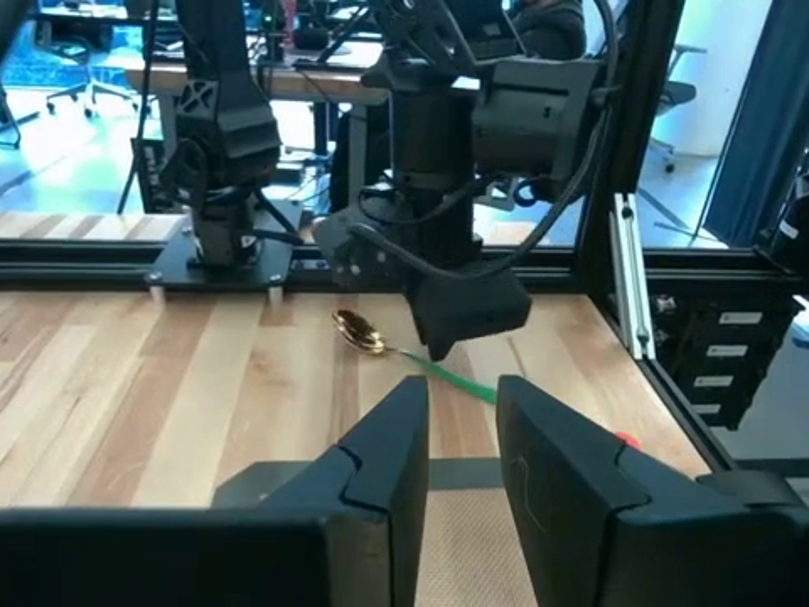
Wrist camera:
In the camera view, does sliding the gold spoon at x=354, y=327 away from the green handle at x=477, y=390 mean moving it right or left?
Left.
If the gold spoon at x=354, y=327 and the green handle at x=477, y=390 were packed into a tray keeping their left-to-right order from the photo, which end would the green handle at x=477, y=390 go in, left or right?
Right.
